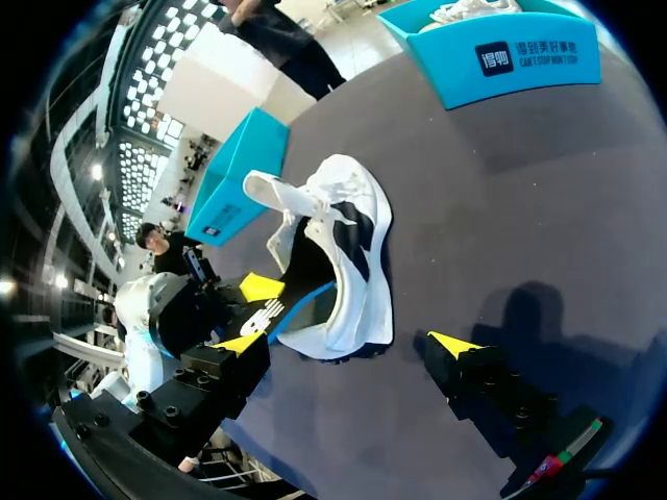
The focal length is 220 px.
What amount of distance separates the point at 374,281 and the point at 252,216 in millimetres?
423

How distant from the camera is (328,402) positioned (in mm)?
265

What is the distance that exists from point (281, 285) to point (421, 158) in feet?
0.810

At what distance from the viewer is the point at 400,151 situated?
0.302 metres

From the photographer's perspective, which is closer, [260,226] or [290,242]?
[290,242]

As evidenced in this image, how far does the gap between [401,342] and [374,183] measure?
20.8 centimetres

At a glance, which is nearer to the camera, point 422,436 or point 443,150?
point 422,436

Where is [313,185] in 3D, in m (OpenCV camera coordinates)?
(-0.043, -0.087, 0.258)

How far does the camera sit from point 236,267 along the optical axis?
54.8 centimetres

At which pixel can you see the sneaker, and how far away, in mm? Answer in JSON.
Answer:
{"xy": [349, 245], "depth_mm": 227}

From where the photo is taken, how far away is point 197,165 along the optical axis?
563.8 centimetres

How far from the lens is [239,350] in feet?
0.254

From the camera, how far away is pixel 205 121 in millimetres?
4089

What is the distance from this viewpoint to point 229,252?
1.983ft

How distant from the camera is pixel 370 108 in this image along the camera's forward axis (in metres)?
0.376

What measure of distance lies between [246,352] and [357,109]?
19.10 inches

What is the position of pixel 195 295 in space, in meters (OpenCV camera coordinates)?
(-0.171, 0.044, 0.199)

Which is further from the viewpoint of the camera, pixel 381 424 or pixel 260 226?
pixel 260 226
